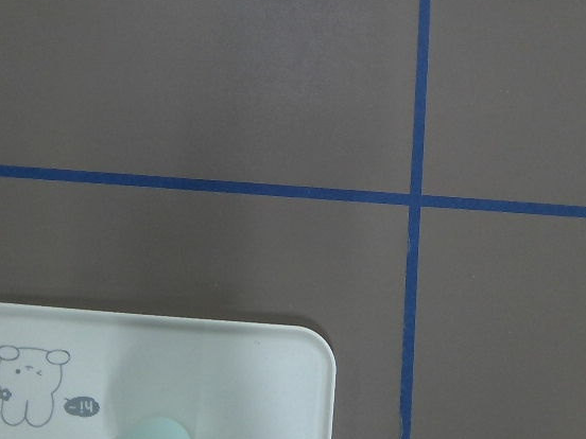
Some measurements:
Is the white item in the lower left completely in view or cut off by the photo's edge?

It is cut off by the edge of the photo.

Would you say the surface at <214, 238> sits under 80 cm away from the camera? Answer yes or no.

yes

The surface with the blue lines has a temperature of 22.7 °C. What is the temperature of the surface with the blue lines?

The surface with the blue lines is at 22.7 °C.

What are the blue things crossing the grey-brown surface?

They are straight lines that cross each other.

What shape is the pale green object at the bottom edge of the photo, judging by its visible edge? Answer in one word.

Round

